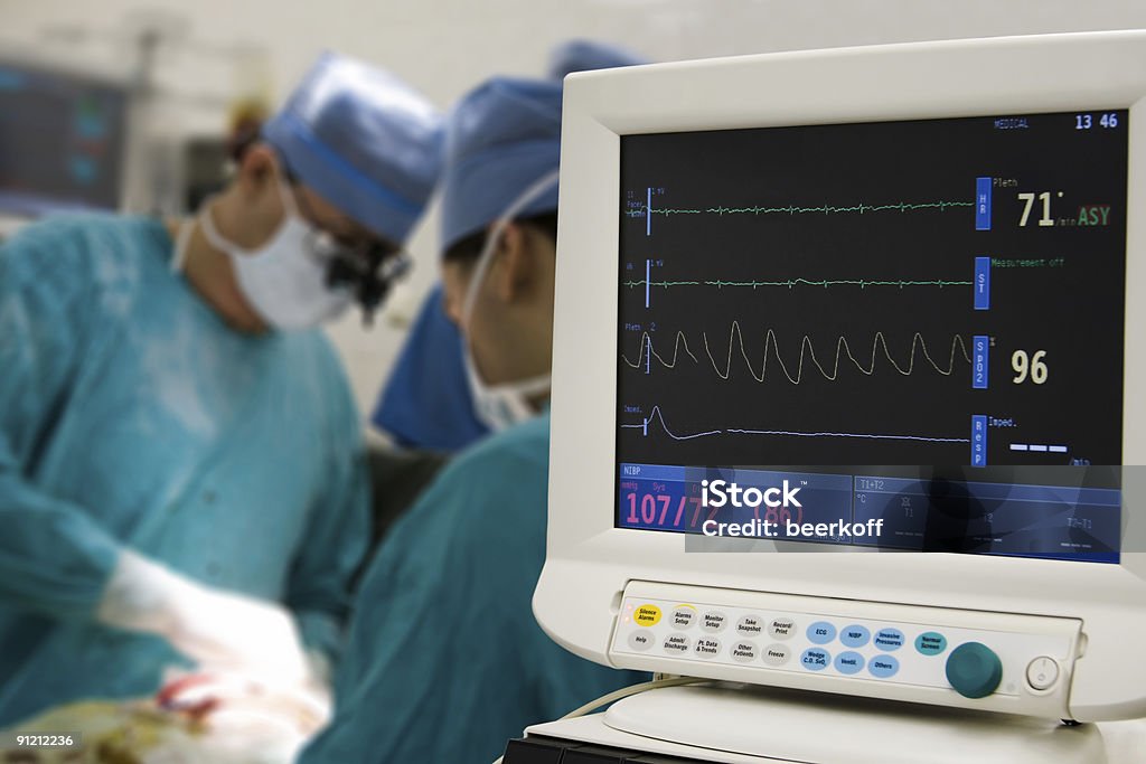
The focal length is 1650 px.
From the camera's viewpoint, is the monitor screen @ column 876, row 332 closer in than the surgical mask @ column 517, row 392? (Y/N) Y
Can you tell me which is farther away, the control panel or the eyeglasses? eyeglasses
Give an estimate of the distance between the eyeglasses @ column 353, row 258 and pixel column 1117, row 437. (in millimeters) 824
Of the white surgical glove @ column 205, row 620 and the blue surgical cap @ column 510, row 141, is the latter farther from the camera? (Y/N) N
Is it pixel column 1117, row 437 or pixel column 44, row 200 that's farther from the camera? pixel column 44, row 200
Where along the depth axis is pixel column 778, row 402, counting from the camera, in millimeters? 741
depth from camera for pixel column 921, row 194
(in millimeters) 725
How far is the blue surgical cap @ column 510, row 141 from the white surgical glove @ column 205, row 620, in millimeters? 492
